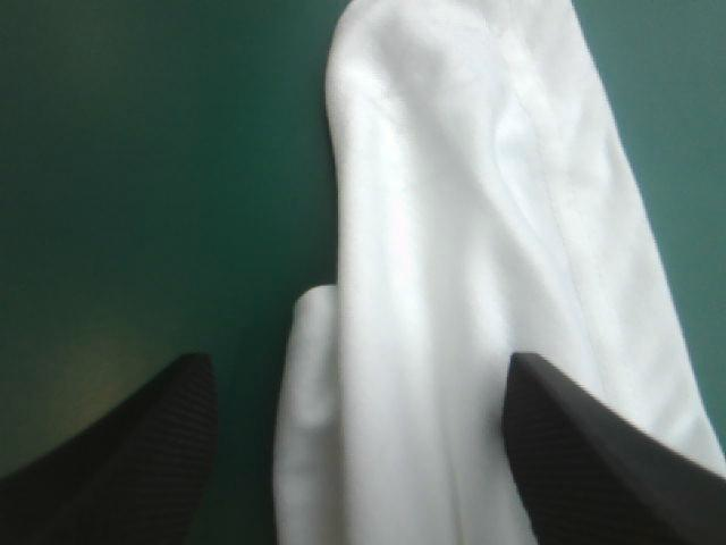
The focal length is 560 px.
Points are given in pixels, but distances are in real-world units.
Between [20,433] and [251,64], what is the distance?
0.356 feet

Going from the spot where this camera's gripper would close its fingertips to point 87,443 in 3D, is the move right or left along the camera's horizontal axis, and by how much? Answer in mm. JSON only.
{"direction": "left", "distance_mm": 41}

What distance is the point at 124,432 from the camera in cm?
8.5

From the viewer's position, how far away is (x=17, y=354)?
140mm

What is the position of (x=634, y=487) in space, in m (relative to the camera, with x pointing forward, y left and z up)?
(0.071, -0.034, -0.030)

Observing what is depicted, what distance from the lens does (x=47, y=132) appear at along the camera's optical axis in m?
0.147

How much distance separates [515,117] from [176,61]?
0.089 meters

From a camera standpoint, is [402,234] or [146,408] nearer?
[146,408]

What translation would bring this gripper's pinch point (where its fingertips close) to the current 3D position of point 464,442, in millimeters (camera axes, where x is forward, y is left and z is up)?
(6, -22, -13)

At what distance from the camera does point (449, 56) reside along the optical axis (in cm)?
13.8

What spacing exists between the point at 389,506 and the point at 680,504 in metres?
0.066

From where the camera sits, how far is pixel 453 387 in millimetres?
128

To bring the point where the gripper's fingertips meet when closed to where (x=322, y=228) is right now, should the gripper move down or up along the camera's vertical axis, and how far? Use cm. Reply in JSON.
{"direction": "up", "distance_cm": 3.6}

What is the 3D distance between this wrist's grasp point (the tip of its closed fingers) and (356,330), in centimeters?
1.4

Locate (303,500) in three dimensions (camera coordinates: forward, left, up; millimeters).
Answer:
(131, 13, -59)

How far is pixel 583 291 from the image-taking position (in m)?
0.139

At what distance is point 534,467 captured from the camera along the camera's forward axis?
103 millimetres

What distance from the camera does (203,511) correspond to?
136 millimetres

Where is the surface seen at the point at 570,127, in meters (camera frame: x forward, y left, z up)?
(0.145, -0.054, 0.030)

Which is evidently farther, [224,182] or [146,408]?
[224,182]

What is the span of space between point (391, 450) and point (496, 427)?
24 mm

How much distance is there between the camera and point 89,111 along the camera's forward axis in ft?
0.484

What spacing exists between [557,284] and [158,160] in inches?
4.12

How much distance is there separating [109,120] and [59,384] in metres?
0.068
